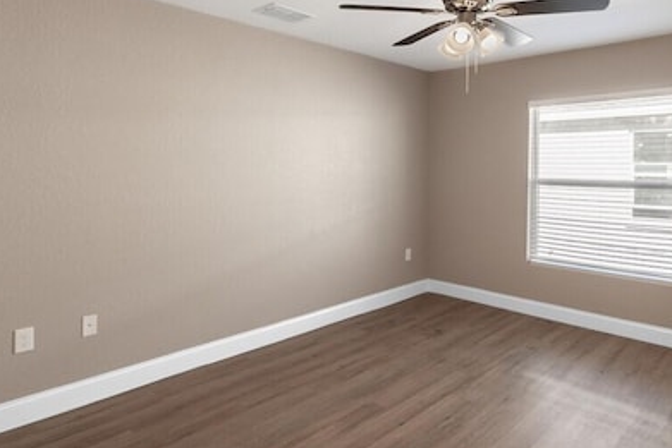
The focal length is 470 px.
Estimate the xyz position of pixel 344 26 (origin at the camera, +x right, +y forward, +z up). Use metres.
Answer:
(0.08, 3.51, 1.54)

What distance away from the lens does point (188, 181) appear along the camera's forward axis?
3.40m

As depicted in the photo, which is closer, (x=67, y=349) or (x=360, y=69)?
(x=67, y=349)

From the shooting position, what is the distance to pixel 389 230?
193 inches

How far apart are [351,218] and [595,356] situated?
2.34m

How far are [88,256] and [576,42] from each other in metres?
3.95

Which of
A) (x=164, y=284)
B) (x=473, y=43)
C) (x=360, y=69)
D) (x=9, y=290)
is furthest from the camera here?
(x=360, y=69)

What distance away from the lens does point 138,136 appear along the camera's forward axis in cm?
314

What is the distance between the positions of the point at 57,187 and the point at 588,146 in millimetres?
4062

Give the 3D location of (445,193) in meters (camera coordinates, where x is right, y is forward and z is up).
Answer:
(1.25, 5.10, 0.36)

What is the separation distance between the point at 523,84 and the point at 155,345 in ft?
12.5

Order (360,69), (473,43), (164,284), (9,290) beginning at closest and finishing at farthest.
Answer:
(473,43)
(9,290)
(164,284)
(360,69)

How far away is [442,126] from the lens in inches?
198

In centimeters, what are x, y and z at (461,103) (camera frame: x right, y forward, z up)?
(137, 484, 131)

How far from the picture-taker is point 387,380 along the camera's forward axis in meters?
3.24

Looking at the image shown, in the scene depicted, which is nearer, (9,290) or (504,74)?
(9,290)

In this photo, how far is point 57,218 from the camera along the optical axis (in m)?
2.91

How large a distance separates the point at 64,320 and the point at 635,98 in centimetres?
442

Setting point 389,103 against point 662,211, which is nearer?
point 662,211

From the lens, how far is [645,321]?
3.71 meters

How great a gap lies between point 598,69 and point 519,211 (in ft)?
4.93

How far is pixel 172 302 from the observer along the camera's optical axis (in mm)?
3422

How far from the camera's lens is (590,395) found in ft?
9.54
